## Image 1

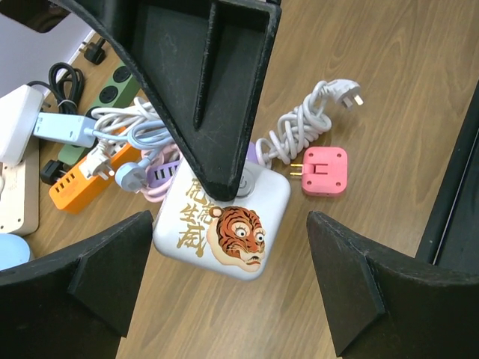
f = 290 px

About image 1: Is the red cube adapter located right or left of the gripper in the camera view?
right
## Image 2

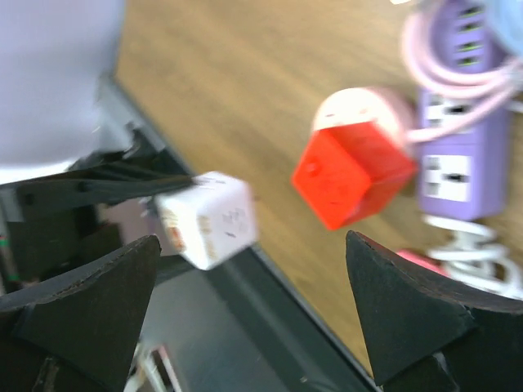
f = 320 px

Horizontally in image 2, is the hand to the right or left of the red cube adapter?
left
